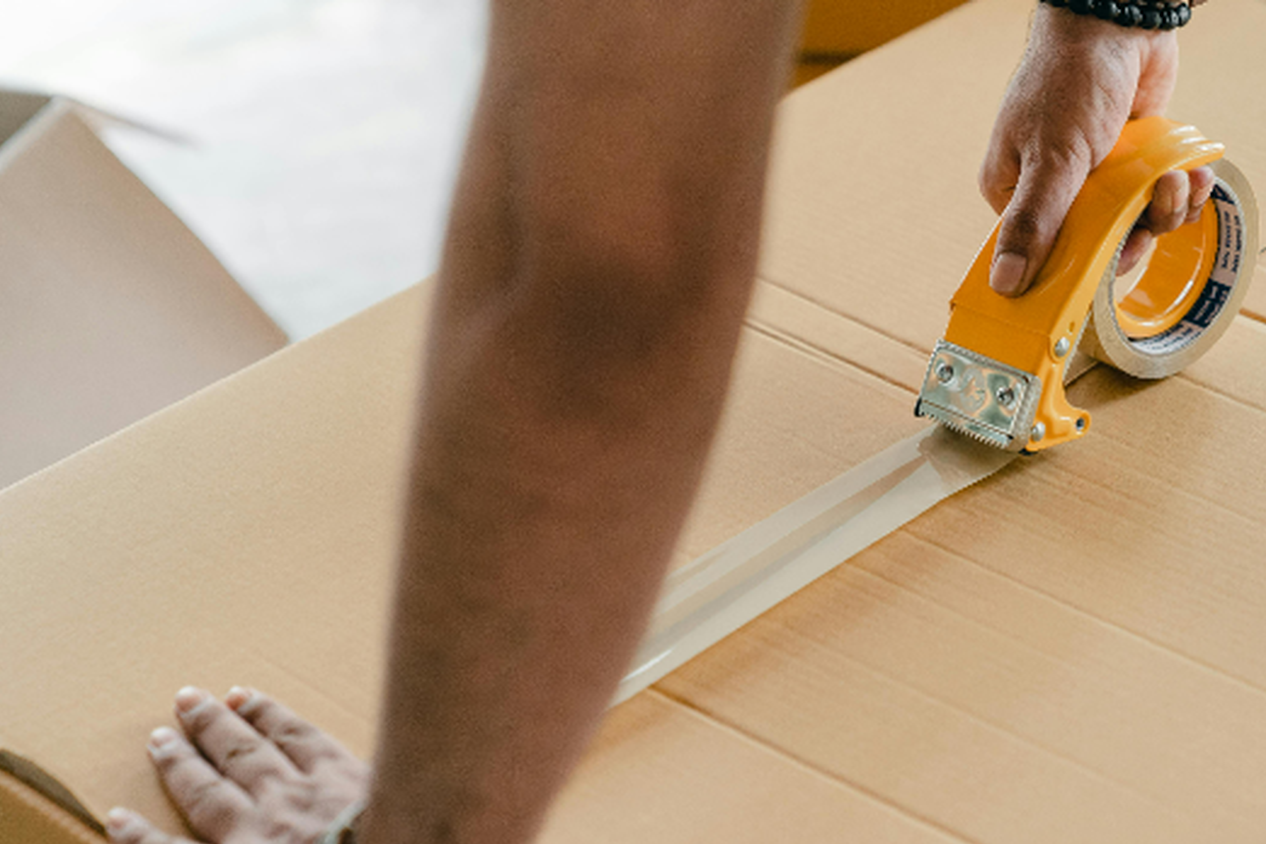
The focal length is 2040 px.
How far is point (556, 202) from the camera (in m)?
0.50
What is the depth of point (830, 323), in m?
0.98
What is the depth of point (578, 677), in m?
0.54
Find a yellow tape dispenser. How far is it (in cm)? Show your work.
Position in the image: (1095, 304)
Edge pixels: (947, 425), (1240, 173)
Span in the image = √((1240 - 947)² + (425 - 173)²) = 386 px
Actual span ≈ 17.0 cm
Depth = focal length · actual span / span in the image = 2040 · 17.0 / 386 = 89.8 cm
